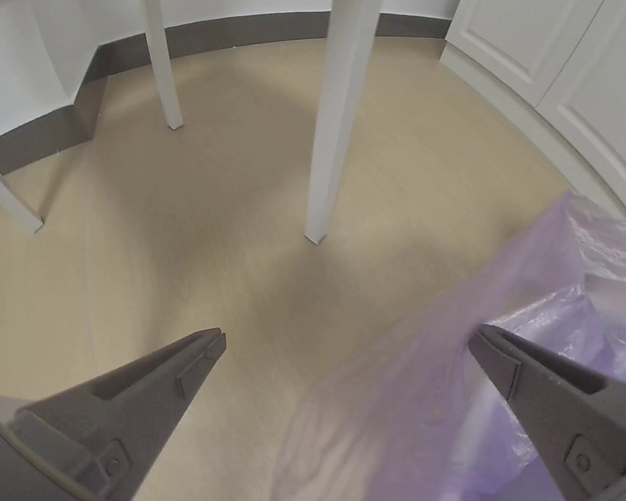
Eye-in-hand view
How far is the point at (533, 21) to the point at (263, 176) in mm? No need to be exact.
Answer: About 793mm apart.
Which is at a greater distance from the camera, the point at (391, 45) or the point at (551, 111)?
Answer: Probably the point at (391, 45).
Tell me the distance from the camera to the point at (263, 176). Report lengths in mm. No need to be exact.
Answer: It's 443mm away.
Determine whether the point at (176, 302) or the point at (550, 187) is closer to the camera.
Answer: That would be the point at (176, 302).
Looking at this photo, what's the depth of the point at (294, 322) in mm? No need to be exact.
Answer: Its depth is about 347mm.
